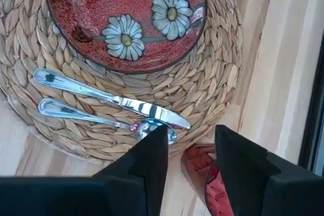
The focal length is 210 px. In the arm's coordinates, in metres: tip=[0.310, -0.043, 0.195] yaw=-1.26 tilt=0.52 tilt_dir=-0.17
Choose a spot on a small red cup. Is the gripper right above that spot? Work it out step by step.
Small red cup: pixel (200, 170)
Spot straight below the gripper: (145, 127)
Error right in the picture ≈ 0.052 m
Error up in the picture ≈ -0.046 m
Picture right, in the arm's axes = (cos(yaw), sin(yaw)) = (cos(-1.26), sin(-1.26)) = (0.306, -0.952)
Picture up, in the arm's axes = (-sin(yaw), cos(yaw)) = (0.952, 0.306)
Move = error right * picture right + error up * picture up = 0.052 * (0.306, -0.952) + (-0.046) * (0.952, 0.306) = (-0.028, -0.064) m
Target = tip + move = (0.310, -0.043) + (-0.028, -0.064) = (0.282, -0.107) m
Distance to move = sqrt((-0.028)^2 + (-0.064)^2) = 0.070 m
Lined up (within 0.02 m)? 0.070 >= 0.02, so no
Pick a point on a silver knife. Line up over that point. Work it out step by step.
Silver knife: pixel (110, 98)
Spot straight below the gripper: (145, 127)
Error right in the picture ≈ -0.049 m
Error up in the picture ≈ 0.040 m
Picture right, in the arm's axes = (cos(yaw), sin(yaw)) = (cos(-1.26), sin(-1.26)) = (0.306, -0.952)
Picture up, in the arm's axes = (-sin(yaw), cos(yaw)) = (0.952, 0.306)
Move = error right * picture right + error up * picture up = -0.049 * (0.306, -0.952) + 0.040 * (0.952, 0.306) = (0.023, 0.059) m
Target = tip + move = (0.310, -0.043) + (0.023, 0.059) = (0.333, 0.016) m
Distance to move = sqrt(0.023^2 + 0.059^2) = 0.063 m
Lined up already (within 0.02 m)? 0.063 >= 0.02, so no
